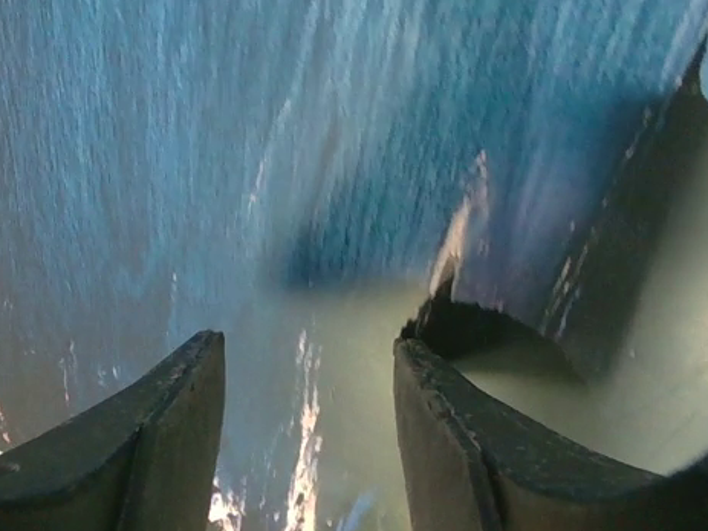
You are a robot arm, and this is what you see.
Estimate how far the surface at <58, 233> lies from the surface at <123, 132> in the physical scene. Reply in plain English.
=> I get 1.7 inches.
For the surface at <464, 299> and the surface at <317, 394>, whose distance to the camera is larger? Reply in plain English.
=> The surface at <317, 394> sits farther back.
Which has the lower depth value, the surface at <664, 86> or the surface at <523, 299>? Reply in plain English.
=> the surface at <664, 86>
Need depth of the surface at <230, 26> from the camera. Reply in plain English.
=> Maybe 5.2 inches.
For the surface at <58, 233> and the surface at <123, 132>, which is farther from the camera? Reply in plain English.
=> The surface at <58, 233> is farther.
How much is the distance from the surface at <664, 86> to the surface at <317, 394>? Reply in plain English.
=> They're about 4.1 inches apart.
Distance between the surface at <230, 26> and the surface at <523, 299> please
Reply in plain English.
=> roughly 3.1 inches
